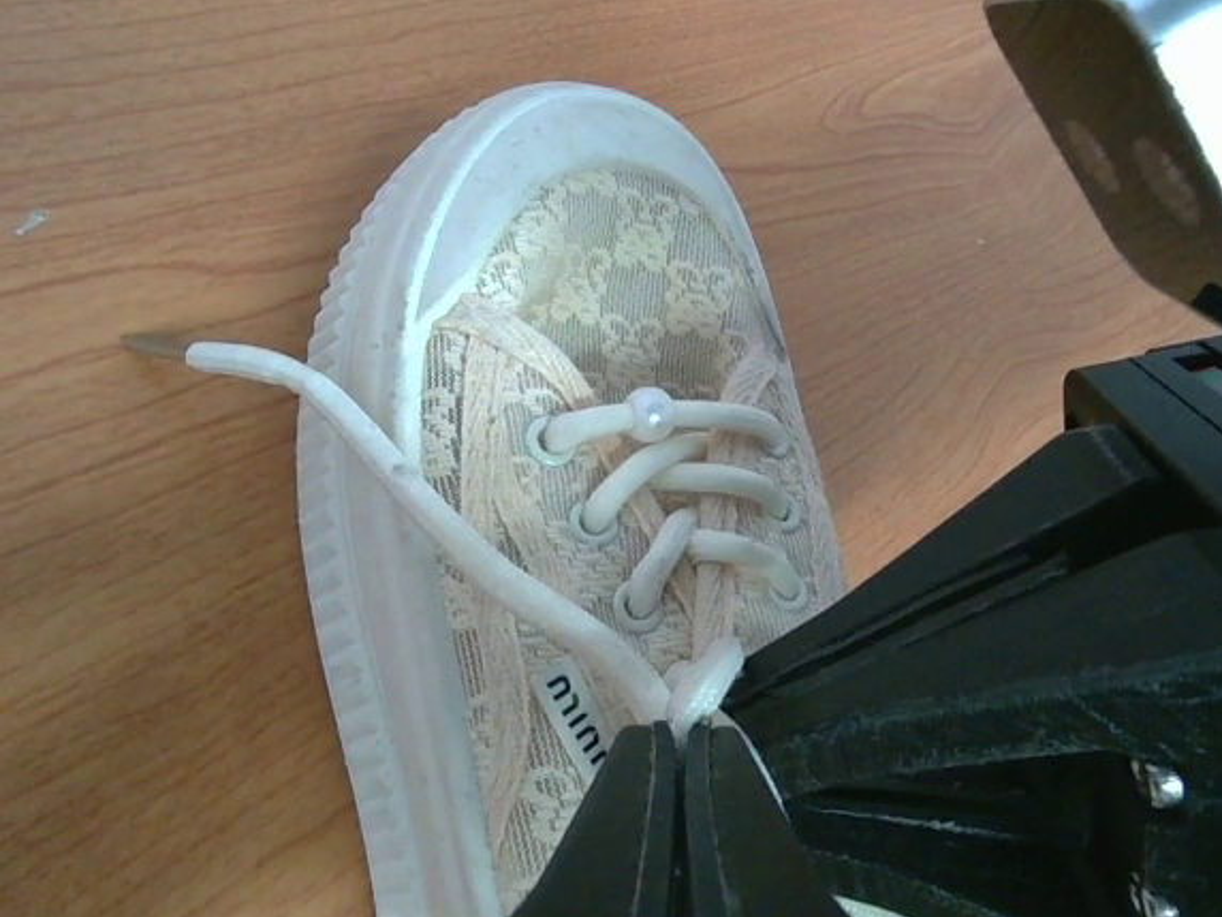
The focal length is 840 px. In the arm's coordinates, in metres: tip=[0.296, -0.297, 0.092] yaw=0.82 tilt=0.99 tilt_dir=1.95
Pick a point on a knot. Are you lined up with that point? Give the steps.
Knot: at (699, 682)
Going straight down, the gripper lands at: (566, 794)
Offset right in the image ≈ 0.002 m
Offset up in the image ≈ 0.011 m
Image right, in the arm's axes = (cos(yaw), sin(yaw)) = (cos(0.82), sin(0.82)) = (0.682, 0.731)
Image up, in the arm's axes = (-sin(yaw), cos(yaw)) = (-0.731, 0.682)
Move = offset right × image right + offset up × image up = 0.002 × (0.682, 0.731) + 0.011 × (-0.731, 0.682) = (-0.007, 0.009) m
New position = tip + move = (0.296, -0.297) + (-0.007, 0.009) = (0.289, -0.288) m
Length of the move = √((-0.007)² + 0.009²) = 0.011 m
Lined up (within 0.02 m)? 0.011 < 0.02, so yes
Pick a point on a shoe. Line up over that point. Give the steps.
Shoe: at (562, 496)
Going straight down, the gripper lands at: (566, 794)
Offset right in the image ≈ -0.003 m
Offset up in the image ≈ 0.045 m
Image right, in the arm's axes = (cos(yaw), sin(yaw)) = (cos(0.82), sin(0.82)) = (0.682, 0.731)
Image up, in the arm's axes = (-sin(yaw), cos(yaw)) = (-0.731, 0.682)
Move = offset right × image right + offset up × image up = -0.003 × (0.682, 0.731) + 0.045 × (-0.731, 0.682) = (-0.035, 0.028) m
New position = tip + move = (0.296, -0.297) + (-0.035, 0.028) = (0.261, -0.269) m
Length of the move = √((-0.035)² + 0.028²) = 0.045 m
Lined up to begin with (within 0.02 m)? 0.045 ≥ 0.02, so no
